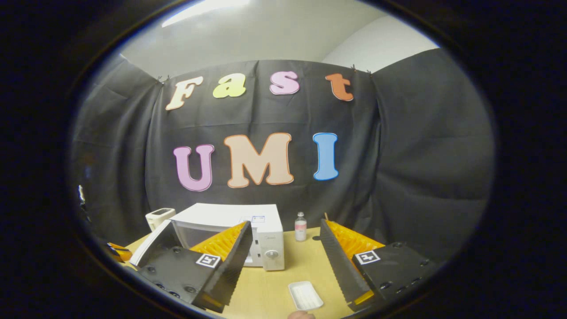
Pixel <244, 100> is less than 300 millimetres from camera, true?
no

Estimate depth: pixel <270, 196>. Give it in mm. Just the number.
754

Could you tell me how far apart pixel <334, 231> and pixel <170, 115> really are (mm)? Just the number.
1033

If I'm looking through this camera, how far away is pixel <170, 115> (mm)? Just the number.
643

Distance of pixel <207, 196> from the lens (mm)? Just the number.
708

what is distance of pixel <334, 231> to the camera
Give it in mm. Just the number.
112

